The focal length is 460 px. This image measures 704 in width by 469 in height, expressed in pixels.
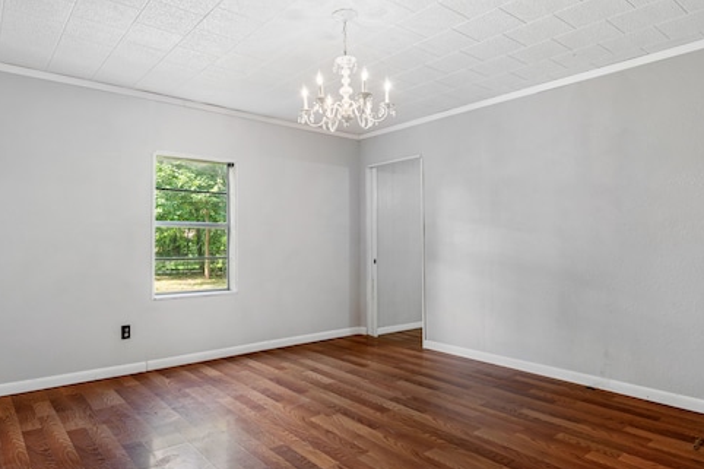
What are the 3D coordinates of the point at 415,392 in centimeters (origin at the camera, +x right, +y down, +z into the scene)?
(50, 127, 371)

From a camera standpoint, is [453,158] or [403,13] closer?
[403,13]

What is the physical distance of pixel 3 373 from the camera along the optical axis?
11.2ft

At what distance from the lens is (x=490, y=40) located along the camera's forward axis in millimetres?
3271

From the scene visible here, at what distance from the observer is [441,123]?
16.7 ft

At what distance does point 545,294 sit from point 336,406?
7.15 ft

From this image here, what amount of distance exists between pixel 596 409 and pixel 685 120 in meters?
2.18

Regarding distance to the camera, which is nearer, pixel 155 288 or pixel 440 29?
pixel 440 29

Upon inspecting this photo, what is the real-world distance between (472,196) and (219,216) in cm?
267

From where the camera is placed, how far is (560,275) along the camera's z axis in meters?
4.15

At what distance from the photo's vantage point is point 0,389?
3380 millimetres

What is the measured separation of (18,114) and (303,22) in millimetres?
2501

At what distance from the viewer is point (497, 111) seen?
15.1 ft

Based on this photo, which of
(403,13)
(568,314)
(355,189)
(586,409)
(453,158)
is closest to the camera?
(403,13)

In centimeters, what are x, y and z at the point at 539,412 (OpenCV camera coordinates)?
(131, 126, 331)

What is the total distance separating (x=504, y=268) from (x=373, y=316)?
2.00 meters

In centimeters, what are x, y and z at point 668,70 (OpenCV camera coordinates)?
(232, -121, 357)

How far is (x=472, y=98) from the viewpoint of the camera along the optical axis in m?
4.59

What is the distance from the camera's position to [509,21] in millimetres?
3002

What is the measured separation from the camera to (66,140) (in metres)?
3.77

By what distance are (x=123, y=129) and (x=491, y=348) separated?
4.11m

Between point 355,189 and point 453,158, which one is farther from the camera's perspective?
point 355,189

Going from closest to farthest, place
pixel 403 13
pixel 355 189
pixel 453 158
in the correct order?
pixel 403 13
pixel 453 158
pixel 355 189
